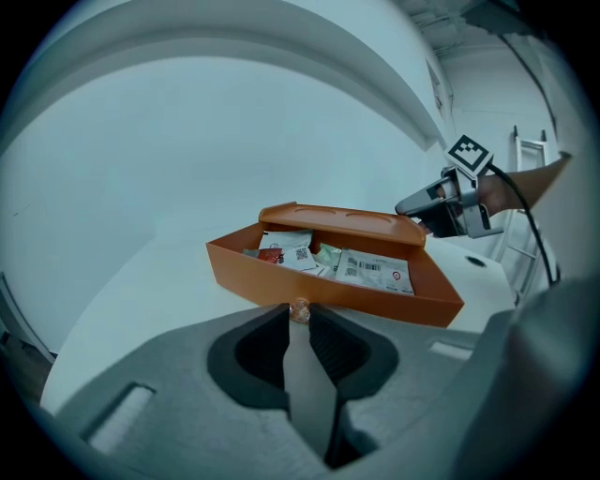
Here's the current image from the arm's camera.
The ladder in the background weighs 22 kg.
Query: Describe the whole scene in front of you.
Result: An orange-brown box holding several small packets sits on a white surface, with a lid-like piece of the same colour along its back. A person's arm reaches in from the right with a gripper device that carries a black-and-white square marker. Your own dark gripper fingers are in the foreground, and a ladder stands in the background on the right.
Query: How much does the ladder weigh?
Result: The ladder weighs 22 kg.
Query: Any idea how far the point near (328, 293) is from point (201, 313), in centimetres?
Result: 15.1 cm
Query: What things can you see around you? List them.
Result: I can see an orange-brown box, small packets, a gripper device with a square marker, a person's arm, a black cable, a ladder and my own gripper fingers.
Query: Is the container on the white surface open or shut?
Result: Open
